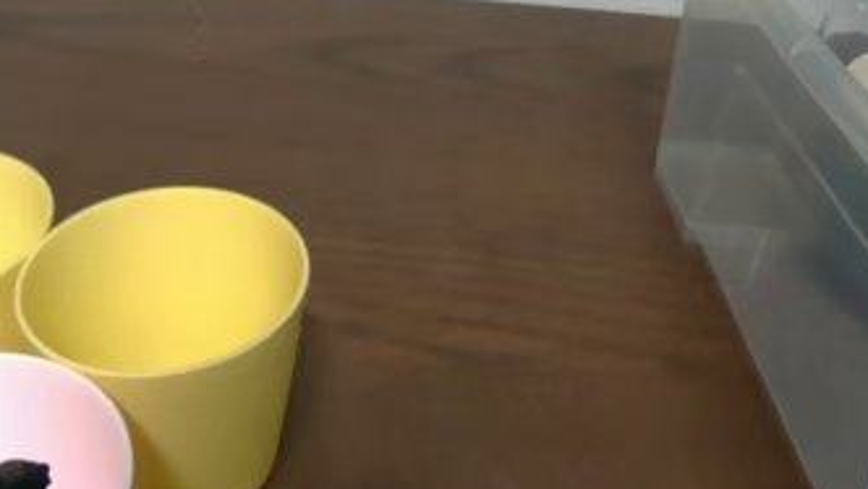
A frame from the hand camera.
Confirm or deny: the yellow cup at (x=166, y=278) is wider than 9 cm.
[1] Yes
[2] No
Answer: 2
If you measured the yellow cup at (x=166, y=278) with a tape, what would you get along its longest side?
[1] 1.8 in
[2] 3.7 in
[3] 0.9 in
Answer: 2
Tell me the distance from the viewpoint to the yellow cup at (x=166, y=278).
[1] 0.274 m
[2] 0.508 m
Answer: 1
